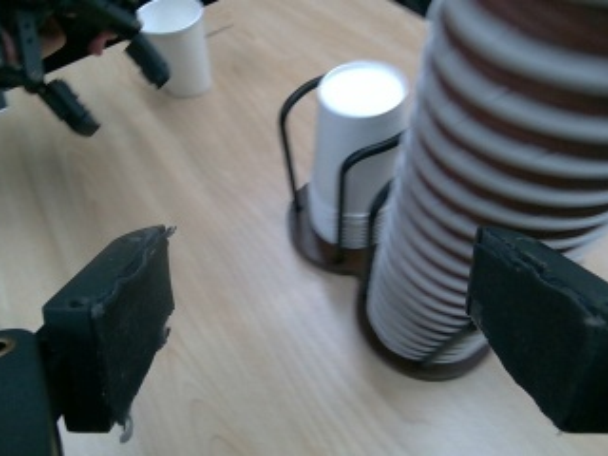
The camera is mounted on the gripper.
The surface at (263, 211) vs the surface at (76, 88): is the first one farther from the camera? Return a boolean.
false

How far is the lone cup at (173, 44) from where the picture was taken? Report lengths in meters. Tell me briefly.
It's 0.427 meters away.

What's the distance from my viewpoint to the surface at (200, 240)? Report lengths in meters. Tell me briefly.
Roughly 0.380 meters from the viewpoint.

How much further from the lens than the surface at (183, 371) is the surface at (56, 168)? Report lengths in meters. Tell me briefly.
The surface at (56, 168) is farther by 0.130 meters.

